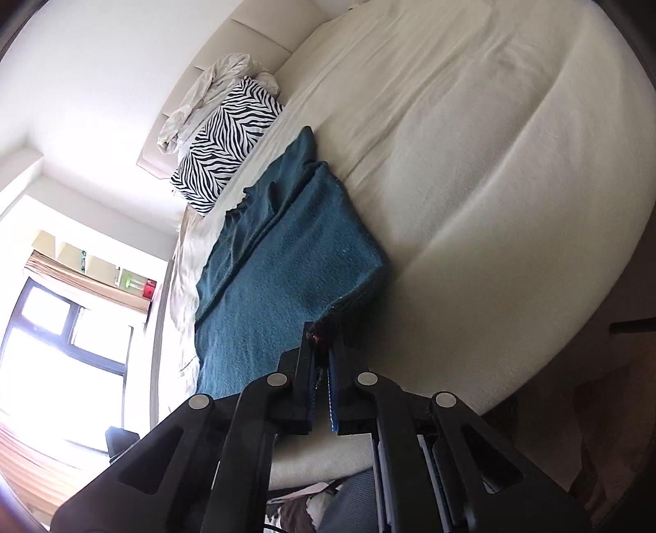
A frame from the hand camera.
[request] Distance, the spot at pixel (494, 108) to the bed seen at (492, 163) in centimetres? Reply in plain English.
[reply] About 6.5cm apart.
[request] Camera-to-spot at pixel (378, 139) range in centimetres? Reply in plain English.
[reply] 25.0cm or so.
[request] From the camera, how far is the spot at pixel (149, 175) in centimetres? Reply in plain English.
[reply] Roughly 178.5cm.
